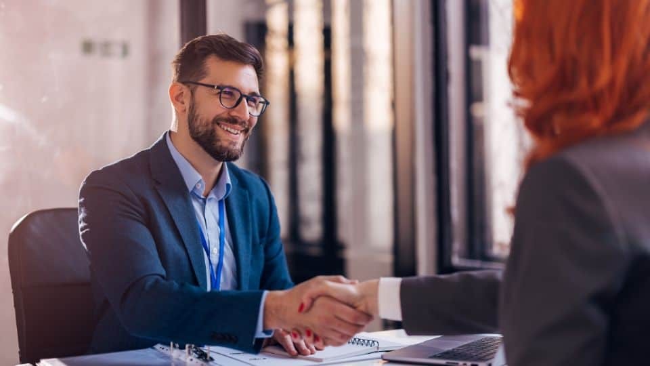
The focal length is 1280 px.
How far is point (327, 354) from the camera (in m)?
2.108
